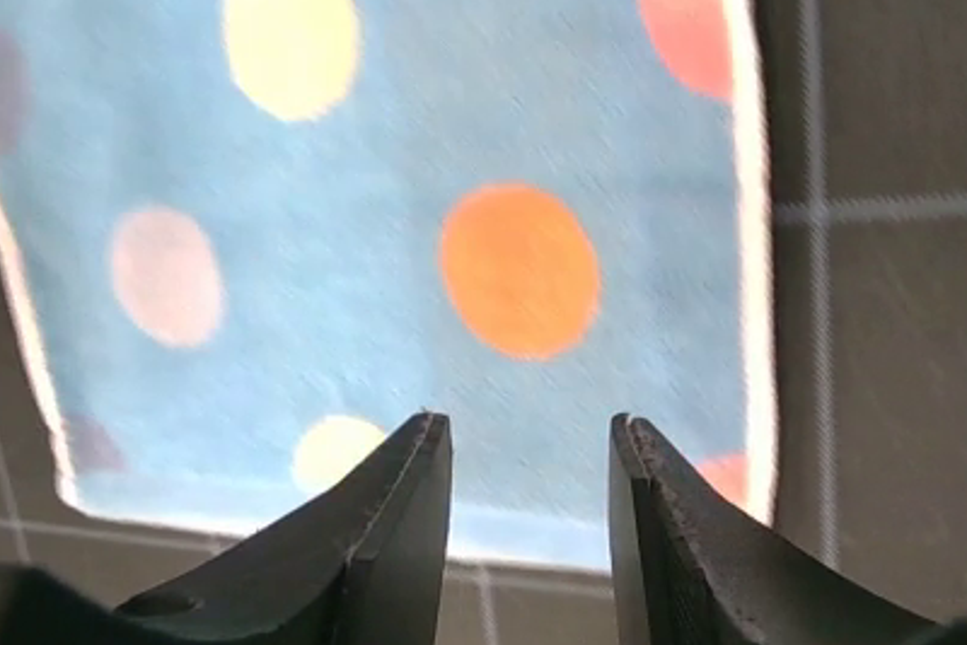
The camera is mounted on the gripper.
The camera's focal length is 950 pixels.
What's the lateral misalignment of the towel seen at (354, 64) relative to the jaws in centimeters? Round it. -> 5 left
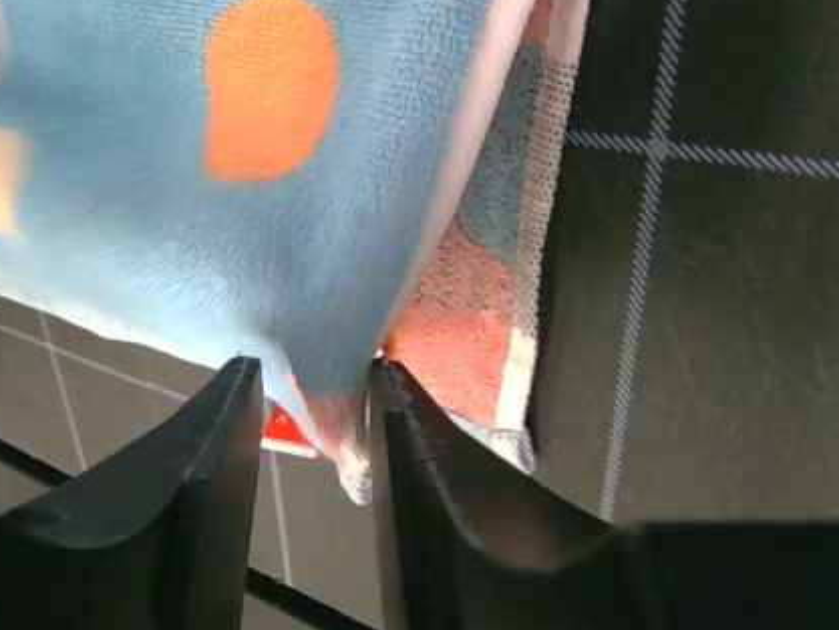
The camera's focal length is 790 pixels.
What's the lateral misalignment of the towel seen at (188, 41) relative to the jaws in centimeters? Round it. -> 3 left
